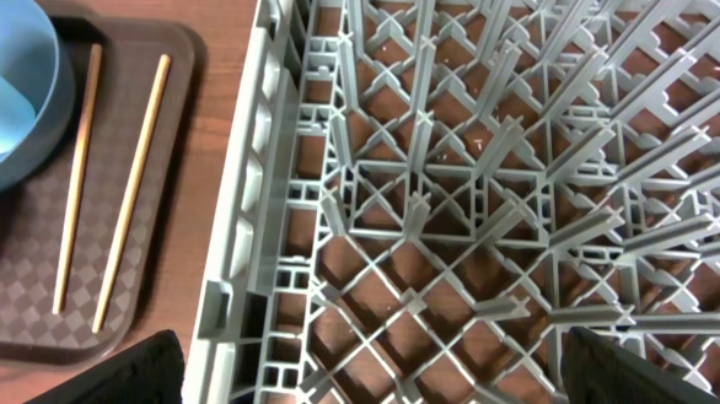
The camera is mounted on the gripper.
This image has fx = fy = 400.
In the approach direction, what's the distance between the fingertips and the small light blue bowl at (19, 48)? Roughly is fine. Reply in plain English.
In the pointing direction, the distance still to close between the jaws and the small light blue bowl is 12 inches.

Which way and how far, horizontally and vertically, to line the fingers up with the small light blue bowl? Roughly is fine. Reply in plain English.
Depth aside, aligning with the small light blue bowl needs a move of 12 inches to the left and 2 inches up.

